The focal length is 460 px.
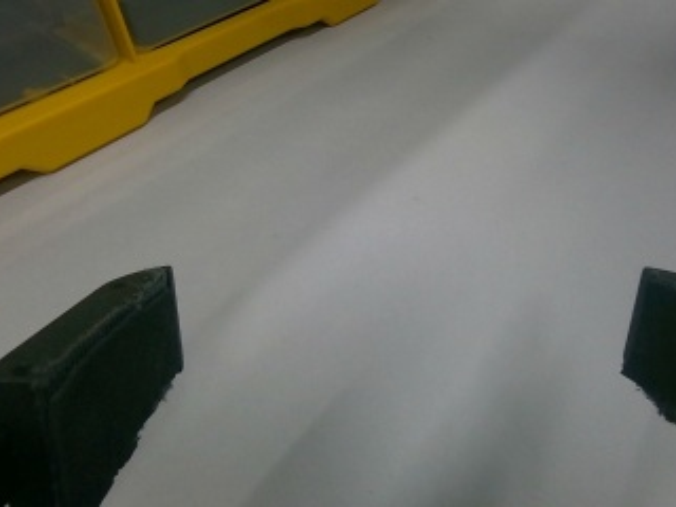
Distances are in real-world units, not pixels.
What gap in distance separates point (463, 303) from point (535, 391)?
0.04 m

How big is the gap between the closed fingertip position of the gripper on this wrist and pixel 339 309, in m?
0.05

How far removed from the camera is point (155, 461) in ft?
0.42

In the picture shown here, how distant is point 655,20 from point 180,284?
34.2 centimetres

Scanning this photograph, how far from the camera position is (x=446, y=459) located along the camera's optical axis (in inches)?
4.91

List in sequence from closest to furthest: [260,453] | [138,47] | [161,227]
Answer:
[260,453] → [161,227] → [138,47]

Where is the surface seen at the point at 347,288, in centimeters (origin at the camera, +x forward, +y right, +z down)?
(16.4, 0.4, 1.2)

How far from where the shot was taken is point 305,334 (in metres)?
0.15

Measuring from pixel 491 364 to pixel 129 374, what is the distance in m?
0.11

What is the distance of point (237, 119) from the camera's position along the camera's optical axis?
23.3cm

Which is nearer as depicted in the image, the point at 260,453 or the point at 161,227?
the point at 260,453

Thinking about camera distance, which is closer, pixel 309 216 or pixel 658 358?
pixel 658 358

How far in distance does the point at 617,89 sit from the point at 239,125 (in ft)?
0.67

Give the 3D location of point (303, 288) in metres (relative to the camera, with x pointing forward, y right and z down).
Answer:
(0.164, -0.012, 0.012)

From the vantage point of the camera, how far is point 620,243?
0.566ft

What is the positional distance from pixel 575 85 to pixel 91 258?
25.3cm

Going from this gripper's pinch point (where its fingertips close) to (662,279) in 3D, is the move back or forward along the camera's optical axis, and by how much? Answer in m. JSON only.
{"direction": "back", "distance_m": 0.042}

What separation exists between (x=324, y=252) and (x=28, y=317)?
104mm

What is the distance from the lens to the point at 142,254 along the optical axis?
177 mm

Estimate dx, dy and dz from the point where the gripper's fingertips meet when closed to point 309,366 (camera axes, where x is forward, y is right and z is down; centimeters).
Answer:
(3.2, -2.4, 2.8)

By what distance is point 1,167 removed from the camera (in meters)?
0.19

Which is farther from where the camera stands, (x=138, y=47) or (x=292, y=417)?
(x=138, y=47)

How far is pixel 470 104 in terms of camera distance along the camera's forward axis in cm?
23.7

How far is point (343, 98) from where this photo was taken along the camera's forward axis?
0.24 metres

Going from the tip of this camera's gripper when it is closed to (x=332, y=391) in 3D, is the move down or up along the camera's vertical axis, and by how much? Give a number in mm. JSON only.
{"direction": "down", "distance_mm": 34}

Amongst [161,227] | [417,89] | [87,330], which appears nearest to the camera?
[87,330]

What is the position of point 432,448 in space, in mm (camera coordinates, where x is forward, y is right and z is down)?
(127, 26, 55)
